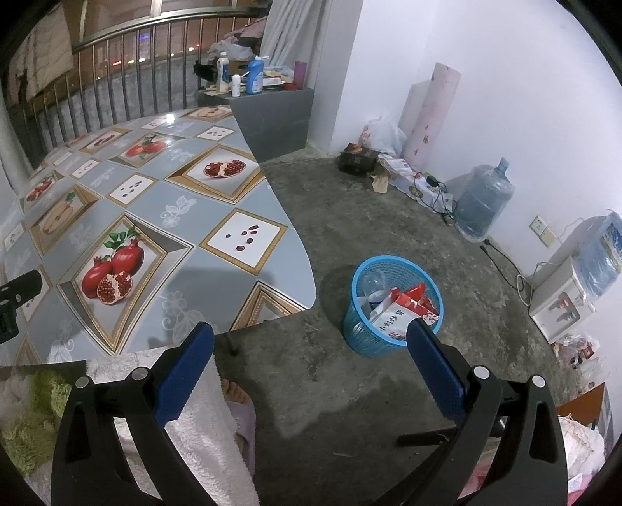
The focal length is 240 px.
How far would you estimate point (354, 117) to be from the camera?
4.069 ft

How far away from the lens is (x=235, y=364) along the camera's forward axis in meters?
0.583

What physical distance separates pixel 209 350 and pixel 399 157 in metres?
1.557

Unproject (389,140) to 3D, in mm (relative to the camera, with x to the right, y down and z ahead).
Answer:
(511, -734, 1319)

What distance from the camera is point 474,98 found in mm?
876

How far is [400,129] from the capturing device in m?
1.378

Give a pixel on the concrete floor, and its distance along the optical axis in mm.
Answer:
(350, 389), 581 mm

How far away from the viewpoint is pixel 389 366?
0.634 m

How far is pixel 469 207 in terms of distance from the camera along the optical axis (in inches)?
41.18

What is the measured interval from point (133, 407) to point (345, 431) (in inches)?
24.97

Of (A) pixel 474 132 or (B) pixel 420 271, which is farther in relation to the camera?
(A) pixel 474 132

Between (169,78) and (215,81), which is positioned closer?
(215,81)

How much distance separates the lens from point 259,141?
111.0 cm

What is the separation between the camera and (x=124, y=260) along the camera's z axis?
0.190 metres

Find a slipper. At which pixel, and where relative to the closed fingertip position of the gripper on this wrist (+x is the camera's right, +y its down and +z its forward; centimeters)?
[241, 408], offset (-16.1, 32.5, 34.2)

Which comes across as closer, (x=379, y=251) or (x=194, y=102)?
(x=379, y=251)

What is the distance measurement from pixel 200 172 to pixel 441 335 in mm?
839

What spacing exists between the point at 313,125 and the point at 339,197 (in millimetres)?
590

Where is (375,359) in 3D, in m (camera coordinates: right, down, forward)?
(0.200, 0.303, 0.644)
